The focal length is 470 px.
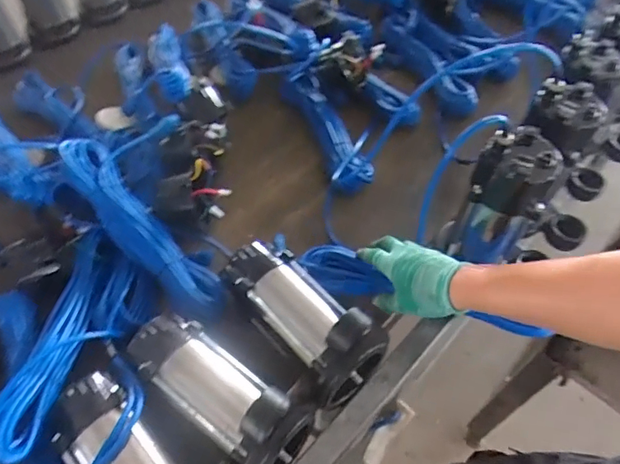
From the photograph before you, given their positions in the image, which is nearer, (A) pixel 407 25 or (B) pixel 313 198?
(B) pixel 313 198

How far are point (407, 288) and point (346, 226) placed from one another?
0.29 metres

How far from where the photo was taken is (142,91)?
84.4 cm

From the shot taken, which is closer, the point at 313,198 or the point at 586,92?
the point at 586,92

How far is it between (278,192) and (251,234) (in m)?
0.09

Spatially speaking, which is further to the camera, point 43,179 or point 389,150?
point 389,150

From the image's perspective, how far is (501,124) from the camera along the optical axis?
1.772 feet

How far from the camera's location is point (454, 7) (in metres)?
1.14

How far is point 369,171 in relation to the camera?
809mm

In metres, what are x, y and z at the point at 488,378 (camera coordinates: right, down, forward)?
(0.519, 0.427, 1.359)

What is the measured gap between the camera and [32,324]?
63.5 cm

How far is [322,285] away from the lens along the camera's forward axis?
65.9 centimetres

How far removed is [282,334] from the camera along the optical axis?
605 millimetres

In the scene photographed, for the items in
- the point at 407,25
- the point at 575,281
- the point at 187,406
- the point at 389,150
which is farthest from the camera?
the point at 407,25

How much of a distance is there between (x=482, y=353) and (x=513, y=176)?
96.1cm

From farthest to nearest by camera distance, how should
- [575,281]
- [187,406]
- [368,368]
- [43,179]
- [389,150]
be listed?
[389,150] → [43,179] → [368,368] → [187,406] → [575,281]

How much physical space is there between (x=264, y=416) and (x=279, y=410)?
0.051 feet

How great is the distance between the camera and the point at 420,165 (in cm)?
91.9

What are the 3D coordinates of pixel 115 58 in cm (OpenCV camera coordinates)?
(-41.4, -36.9, 100.3)

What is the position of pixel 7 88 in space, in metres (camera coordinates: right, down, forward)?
(-0.685, -0.326, 1.069)

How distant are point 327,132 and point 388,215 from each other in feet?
0.63

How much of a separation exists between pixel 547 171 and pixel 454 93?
0.42m

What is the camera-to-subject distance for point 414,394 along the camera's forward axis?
1.35 metres
